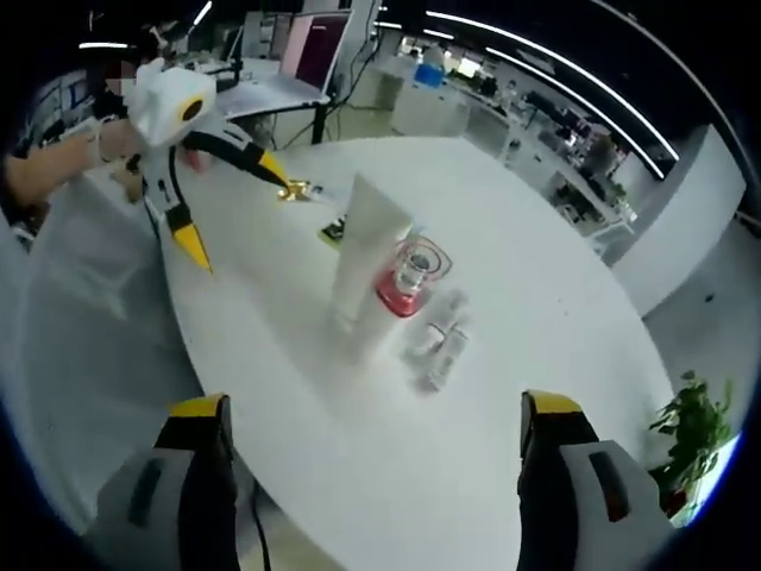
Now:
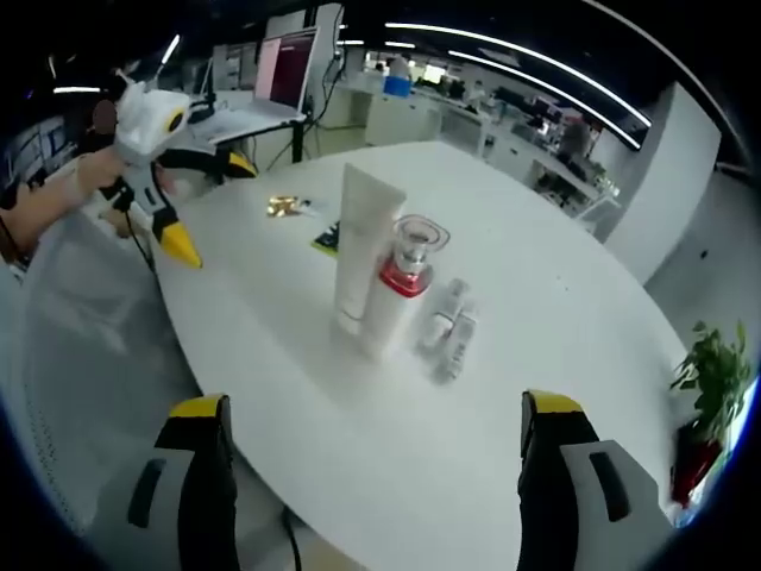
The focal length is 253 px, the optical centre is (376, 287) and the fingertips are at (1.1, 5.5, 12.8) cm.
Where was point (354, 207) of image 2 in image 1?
[360, 219]
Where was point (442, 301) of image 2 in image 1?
[437, 314]
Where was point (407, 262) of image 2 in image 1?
[404, 284]
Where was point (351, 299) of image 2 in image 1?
[348, 301]
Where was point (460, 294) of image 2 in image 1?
[457, 307]
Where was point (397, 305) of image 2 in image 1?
[390, 321]
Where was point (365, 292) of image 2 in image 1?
[362, 298]
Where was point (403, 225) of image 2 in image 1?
[406, 247]
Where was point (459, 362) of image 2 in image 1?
[444, 376]
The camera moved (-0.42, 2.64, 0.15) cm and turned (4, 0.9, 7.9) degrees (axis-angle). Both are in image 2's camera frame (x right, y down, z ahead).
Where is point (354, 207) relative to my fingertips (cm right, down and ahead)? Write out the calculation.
Match in image 1: (360, 219)
Lens distortion: small
Corrected for the turn = (360, 219) rotated by (-4, -0.9, -7.9) degrees = (348, 241)
Shift in y = 241 - 207 = 34 px
Pixels from centre = 241 - 287 = -46 px
Depth = (focal length * move down - pixels from centre * move ahead) / shift = (253 * 2.64 - (-46) * 0.15) / 34 = (667.92 - (-6.9)) / 34 = 674.82 / 34 = 19.8 cm
Right of the camera ≈ -1.7 cm
Down from the camera ≈ -6.5 cm
From the fingertips = (right, down, depth) - fingertips = (-1.7, -6.5, 19.8) - (1.1, 5.5, 12.8) = (-2.8, -12.0, 7.0) cm
If I closed now, would that point be between the fingertips? no
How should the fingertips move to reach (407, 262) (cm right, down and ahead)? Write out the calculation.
Match in image 1: (404, 284)
Lens distortion: small
Corrected for the turn = (404, 284) rotated by (-4, -0.9, -7.9) degrees = (401, 298)
Shift in y = 298 - 262 = 36 px
Pixels from centre = 298 - 287 = 11 px
Depth = (focal length * move down - pixels from centre * move ahead) / shift = (253 * 2.64 - 11 * 0.15) / 36 = (667.92 - 1.65) / 36 = 666.27 / 36 = 18.5 cm
Right of the camera = (x - centre x) * depth / focal length = (407 - 376) * 18.5 / 253 = 2.3 cm
Down from the camera = (y - centre y) * depth / focal length = (262 - 287) * 18.5 / 253 = -1.8 cm
From the fingertips = (right, down, depth) - fingertips = (2.3, -1.8, 18.5) - (1.1, 5.5, 12.8) = (1.2, -7.3, 5.7) cm
If I closed now, would that point be between the fingertips? no
